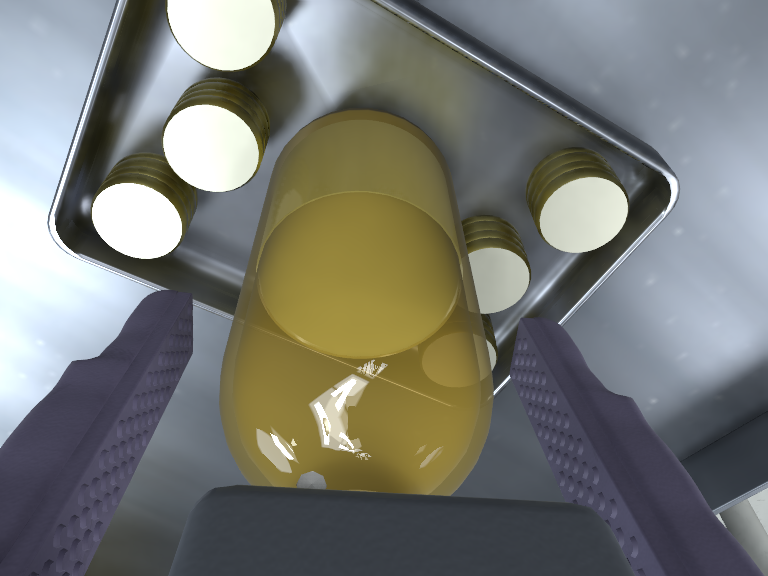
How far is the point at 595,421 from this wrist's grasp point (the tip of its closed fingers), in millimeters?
65

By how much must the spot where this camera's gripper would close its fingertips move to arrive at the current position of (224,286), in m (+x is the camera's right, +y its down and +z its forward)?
(-0.051, -0.012, 0.072)

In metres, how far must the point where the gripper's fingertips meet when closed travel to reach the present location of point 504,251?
0.070

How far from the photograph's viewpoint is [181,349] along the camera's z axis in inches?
6.06

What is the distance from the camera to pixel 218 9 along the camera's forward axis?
16.9cm

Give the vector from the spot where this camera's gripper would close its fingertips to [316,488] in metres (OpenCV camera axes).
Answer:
(0.002, 0.004, -0.116)

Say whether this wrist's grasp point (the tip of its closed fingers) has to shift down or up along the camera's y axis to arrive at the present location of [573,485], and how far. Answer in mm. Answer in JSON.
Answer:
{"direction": "down", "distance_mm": 25}

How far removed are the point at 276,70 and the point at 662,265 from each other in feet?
0.511

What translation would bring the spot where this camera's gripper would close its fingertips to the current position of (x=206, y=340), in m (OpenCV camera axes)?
(-0.064, 0.009, 0.099)

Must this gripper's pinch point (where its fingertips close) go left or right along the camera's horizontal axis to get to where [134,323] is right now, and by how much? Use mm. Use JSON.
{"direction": "left", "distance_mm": 47}

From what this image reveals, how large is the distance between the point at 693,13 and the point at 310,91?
115mm

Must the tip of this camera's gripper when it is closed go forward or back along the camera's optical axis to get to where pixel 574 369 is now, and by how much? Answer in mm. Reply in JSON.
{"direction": "back", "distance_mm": 26}

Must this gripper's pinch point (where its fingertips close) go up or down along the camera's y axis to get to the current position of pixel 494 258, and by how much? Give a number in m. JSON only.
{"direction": "up", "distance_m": 0.021}

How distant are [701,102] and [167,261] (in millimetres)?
185

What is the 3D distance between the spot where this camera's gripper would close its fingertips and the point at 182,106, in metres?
0.081

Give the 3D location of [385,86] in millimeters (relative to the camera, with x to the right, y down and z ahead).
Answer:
(0, -62, 203)

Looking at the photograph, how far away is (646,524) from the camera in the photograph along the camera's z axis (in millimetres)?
98

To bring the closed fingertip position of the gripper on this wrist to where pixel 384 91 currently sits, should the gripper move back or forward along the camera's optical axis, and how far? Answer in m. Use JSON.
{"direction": "forward", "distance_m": 0.036}

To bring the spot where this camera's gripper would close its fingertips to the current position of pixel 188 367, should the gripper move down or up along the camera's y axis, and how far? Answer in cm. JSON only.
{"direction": "down", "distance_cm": 2.1}

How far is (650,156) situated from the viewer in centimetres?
19.9
